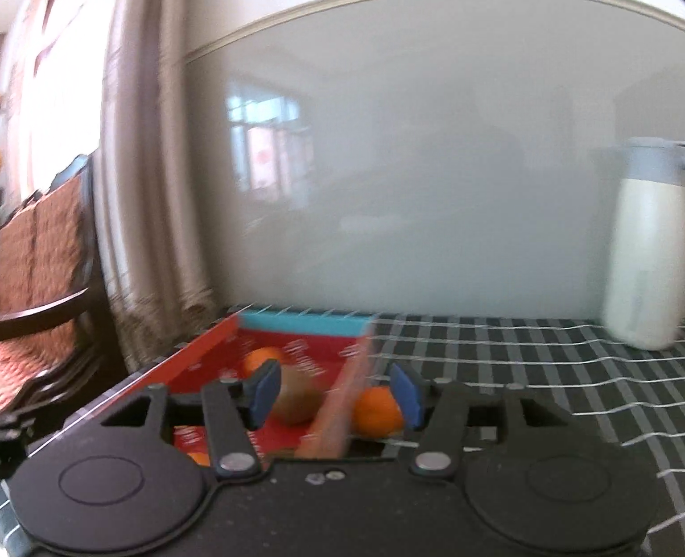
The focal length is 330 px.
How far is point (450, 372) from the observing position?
339 mm

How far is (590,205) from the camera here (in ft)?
1.254

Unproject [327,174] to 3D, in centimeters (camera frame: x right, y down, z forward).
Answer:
(-2.5, -16.9, 52.4)

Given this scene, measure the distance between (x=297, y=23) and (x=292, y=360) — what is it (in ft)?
1.853

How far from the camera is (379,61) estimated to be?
1.455ft

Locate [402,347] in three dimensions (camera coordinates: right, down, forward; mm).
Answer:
(75, 85, 403)

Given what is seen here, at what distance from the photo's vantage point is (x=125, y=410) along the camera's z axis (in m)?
0.069

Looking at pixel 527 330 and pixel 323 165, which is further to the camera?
pixel 323 165

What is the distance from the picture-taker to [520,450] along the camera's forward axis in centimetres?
5.4

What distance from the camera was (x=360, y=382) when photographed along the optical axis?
28.1 cm

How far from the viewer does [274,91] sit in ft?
1.698

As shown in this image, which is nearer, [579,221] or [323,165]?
[579,221]

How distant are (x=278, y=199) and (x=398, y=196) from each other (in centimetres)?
21.0

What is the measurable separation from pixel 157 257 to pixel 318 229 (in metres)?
0.329

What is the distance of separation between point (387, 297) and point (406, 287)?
0.035 metres

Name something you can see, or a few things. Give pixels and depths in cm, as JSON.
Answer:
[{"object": "tangerine", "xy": [376, 409], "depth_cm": 24.0}, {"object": "shallow cardboard tray", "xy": [306, 325], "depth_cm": 36.9}]

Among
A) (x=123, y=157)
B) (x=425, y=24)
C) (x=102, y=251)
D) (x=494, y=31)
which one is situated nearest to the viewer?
(x=494, y=31)

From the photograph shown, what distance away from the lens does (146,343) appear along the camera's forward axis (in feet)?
1.833
